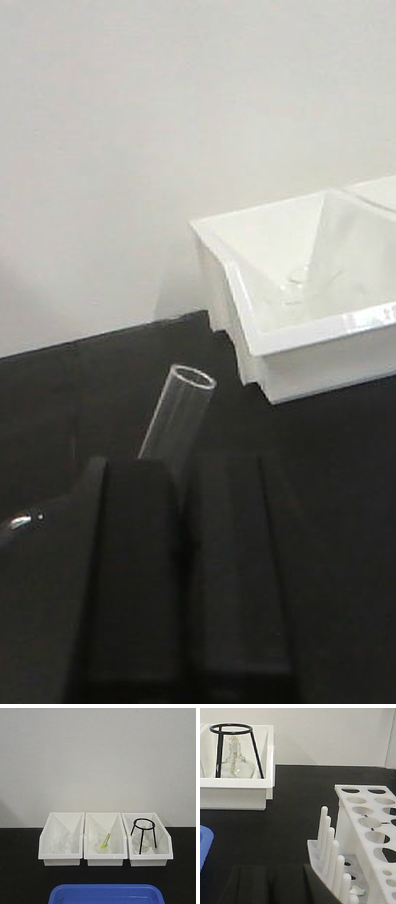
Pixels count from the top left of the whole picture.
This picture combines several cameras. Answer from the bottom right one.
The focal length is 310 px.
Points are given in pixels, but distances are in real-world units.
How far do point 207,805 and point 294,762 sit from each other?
31.9 cm

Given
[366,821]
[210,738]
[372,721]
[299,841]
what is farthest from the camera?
[372,721]

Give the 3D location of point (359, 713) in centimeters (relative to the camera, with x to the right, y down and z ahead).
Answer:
(14.4, -21.9, 74.1)

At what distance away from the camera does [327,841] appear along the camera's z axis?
362 millimetres

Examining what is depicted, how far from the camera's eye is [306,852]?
0.432 meters

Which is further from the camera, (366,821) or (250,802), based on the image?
(250,802)

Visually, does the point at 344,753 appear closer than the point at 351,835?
No

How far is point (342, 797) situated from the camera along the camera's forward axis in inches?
14.83

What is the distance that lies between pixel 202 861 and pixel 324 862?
14.5 cm

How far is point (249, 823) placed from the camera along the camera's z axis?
1.626ft

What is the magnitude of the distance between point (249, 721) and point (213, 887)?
1.600ft

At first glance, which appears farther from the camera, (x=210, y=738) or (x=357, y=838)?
(x=210, y=738)

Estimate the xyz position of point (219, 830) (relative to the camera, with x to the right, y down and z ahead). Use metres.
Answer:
(-0.123, 0.039, 0.470)

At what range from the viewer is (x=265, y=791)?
0.518 meters

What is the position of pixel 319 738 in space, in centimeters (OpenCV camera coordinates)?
(5.3, -16.7, 76.2)

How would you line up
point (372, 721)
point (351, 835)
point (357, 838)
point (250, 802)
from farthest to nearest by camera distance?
point (372, 721) > point (250, 802) > point (351, 835) > point (357, 838)

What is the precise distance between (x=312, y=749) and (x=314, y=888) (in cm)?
69.9

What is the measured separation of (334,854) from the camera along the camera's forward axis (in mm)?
332

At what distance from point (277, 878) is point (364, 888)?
0.918 feet

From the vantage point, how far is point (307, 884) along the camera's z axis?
97 mm

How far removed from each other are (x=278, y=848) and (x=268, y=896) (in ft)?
1.148

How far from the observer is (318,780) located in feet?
2.272

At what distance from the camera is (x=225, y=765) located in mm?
567
